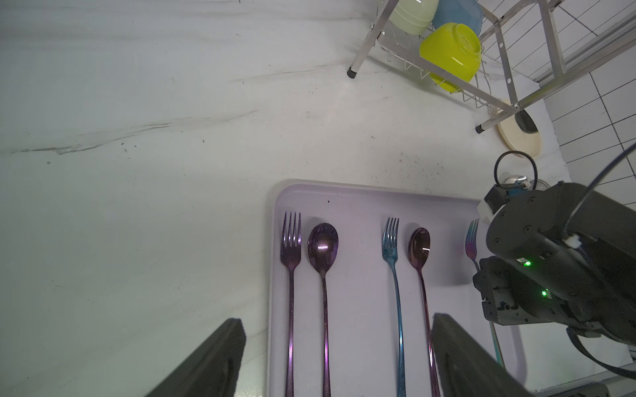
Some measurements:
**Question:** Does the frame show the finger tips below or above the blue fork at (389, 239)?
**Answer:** The finger tips appear below the blue fork at (389, 239) in the frame.

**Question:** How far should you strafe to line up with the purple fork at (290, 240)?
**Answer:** Roughly 0.037 m left for the purple fork at (290, 240).

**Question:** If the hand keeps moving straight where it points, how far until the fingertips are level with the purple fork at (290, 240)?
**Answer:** Approximately 0.150 m.

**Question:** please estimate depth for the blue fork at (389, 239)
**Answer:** It's about 0.315 m away.

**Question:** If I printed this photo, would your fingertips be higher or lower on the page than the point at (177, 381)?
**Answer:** The fingertips are higher in the photo.

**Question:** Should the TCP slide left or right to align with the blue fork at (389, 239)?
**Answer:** Right!

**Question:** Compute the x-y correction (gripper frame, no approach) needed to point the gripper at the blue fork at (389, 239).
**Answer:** The alignment correction needed for the blue fork at (389, 239) in gripper coordinates is 0.096 m right and 0.103 m down.

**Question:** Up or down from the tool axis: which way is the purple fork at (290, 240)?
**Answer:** To aim directly at the purple fork at (290, 240), the end effector must shift, in its own frame, down.

